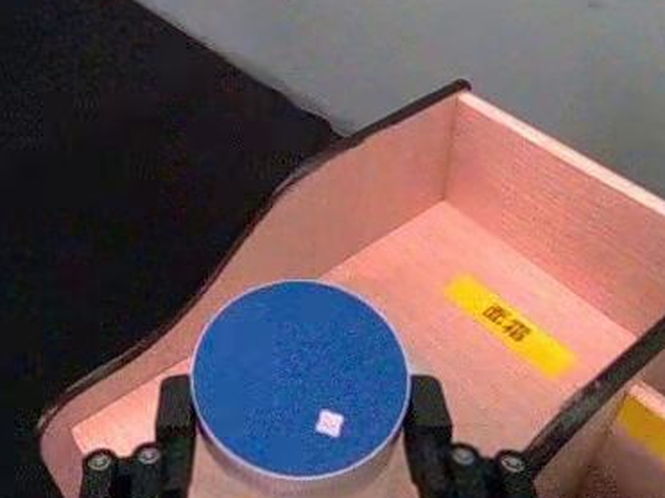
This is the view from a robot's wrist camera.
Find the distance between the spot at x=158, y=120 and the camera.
Roughly 48.3 cm.
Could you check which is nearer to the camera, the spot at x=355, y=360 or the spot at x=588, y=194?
The spot at x=355, y=360.
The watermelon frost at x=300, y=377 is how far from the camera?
Roughly 15.4 cm.
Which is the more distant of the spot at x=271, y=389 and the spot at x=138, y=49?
The spot at x=138, y=49.
